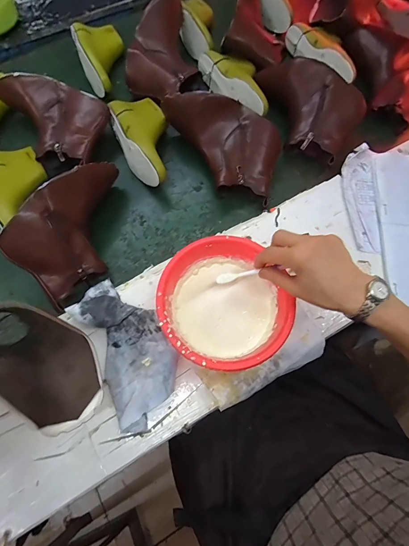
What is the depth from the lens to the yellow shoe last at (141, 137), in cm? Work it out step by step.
Edges: (137, 100), (154, 187)
True size across the view ≈ 18.1 cm
Apparent size = √((154 − 137)² + (187 − 100)²) = 89 px
Focal length ≈ 300 px
Distance = focal length × true size / apparent size = 300 × 18.1 / 89 = 61.0 cm
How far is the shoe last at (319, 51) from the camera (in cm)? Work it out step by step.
Edges: (285, 35), (356, 70)
True size across the view ≈ 18.9 cm
Apparent size = √((356 − 285)² + (70 − 35)²) = 79 px
Distance = focal length × true size / apparent size = 300 × 18.9 / 79 = 71.8 cm
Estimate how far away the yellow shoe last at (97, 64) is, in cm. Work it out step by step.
Edges: (77, 22), (103, 98)
True size across the view ≈ 18.9 cm
Apparent size = √((103 − 77)² + (98 − 22)²) = 80 px
Distance = focal length × true size / apparent size = 300 × 18.9 / 80 = 70.9 cm
